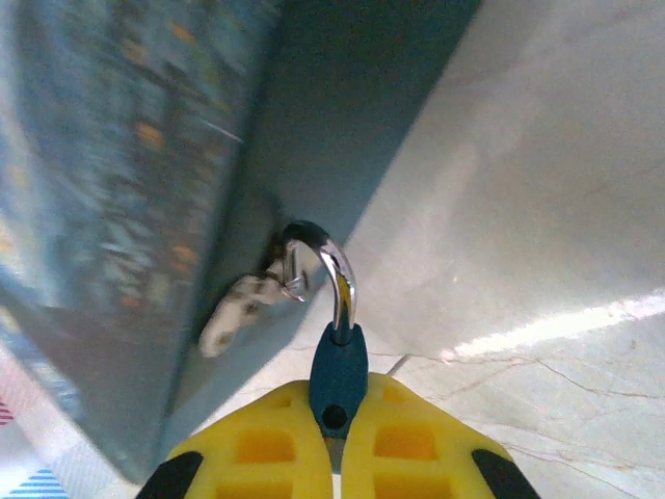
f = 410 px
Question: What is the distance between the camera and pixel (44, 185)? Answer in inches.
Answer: 3.1 inches.

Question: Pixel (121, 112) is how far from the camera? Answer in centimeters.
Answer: 6.1 centimeters.

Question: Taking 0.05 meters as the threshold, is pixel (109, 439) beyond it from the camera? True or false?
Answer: True.

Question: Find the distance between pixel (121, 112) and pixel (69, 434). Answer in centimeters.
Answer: 51.4 centimeters.

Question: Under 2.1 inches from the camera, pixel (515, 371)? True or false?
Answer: False.

